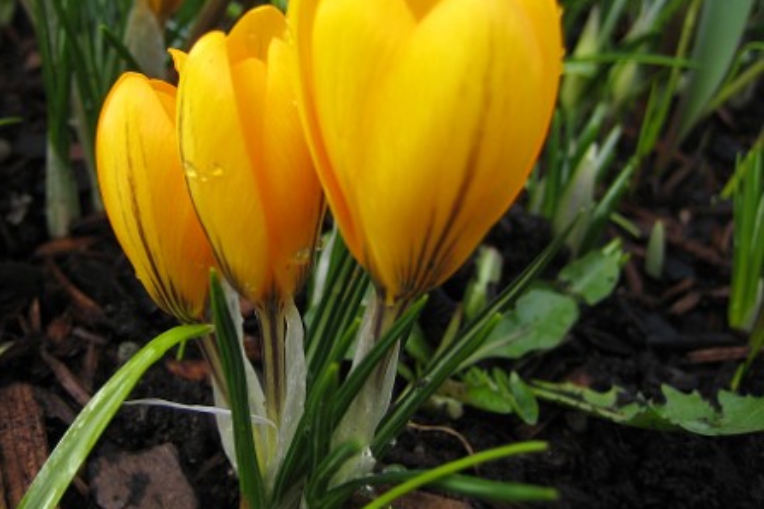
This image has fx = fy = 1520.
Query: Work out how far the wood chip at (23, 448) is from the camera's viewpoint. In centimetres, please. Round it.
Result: It's roughly 22 centimetres from the lens.
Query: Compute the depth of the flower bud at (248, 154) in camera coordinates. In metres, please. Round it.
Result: The flower bud at (248, 154) sits about 0.17 metres away.
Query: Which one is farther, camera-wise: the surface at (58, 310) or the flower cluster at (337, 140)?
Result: Farther: the surface at (58, 310)
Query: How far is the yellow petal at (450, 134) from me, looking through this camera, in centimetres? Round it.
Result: Roughly 15 centimetres.
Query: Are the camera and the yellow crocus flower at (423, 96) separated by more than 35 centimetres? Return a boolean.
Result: False
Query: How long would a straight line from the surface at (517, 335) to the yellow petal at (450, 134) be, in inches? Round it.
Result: Around 4 inches, point to point.
